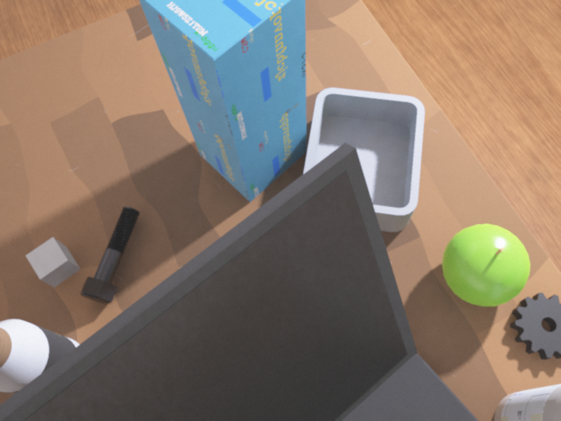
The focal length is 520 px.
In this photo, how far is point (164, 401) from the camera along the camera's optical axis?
268 mm

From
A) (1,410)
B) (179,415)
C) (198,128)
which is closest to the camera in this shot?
(1,410)

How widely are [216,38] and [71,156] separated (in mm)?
267

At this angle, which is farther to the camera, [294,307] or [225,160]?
[225,160]

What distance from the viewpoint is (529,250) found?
44.5 cm

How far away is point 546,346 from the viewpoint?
40.3 cm

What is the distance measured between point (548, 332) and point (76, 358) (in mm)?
348

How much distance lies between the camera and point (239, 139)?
1.241 ft

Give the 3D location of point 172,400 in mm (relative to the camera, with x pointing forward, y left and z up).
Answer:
(271, 56, -98)

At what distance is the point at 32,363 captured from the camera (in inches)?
13.73

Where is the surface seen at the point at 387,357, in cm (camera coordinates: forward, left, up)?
(38.2, -7.8, -10.7)

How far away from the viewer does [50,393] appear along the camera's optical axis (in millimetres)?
225

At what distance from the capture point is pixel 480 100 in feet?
4.614

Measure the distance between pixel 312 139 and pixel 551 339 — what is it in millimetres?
248

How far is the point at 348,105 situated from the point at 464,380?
25.4 centimetres

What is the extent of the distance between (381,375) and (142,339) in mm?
214

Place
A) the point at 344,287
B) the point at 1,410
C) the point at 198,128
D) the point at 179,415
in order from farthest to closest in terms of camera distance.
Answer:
1. the point at 198,128
2. the point at 344,287
3. the point at 179,415
4. the point at 1,410

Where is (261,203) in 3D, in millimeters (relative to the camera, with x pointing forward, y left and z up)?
(474, 17, 6)

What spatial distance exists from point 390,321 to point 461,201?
161 millimetres

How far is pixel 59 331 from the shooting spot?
1.439 feet

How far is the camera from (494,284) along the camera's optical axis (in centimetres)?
38.3

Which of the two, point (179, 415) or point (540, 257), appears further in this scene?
point (540, 257)
